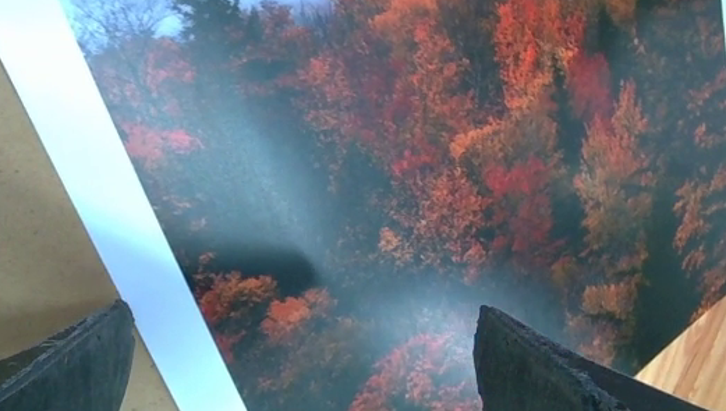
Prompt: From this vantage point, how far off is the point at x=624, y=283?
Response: 26.7 centimeters

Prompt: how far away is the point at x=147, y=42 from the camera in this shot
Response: 14.3 centimeters

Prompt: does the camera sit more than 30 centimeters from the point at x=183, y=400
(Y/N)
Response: N

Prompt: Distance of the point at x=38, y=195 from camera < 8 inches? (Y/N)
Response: Y

